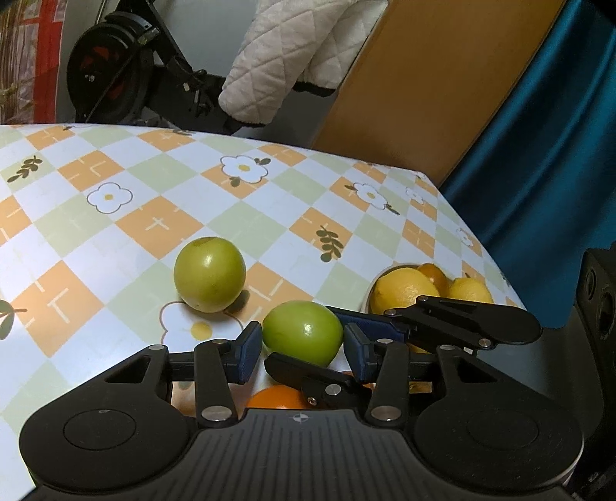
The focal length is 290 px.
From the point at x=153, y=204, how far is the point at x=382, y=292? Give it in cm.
They're about 20.3 centimetres apart.
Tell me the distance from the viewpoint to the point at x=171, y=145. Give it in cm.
I'd say 28.8 centimetres.
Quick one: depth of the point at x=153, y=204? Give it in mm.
That's 224 millimetres.
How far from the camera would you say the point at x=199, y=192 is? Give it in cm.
It's roughly 25.7 centimetres from the lens.
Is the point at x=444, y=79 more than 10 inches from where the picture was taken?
yes
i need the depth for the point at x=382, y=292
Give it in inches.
The depth is 8.3 inches.
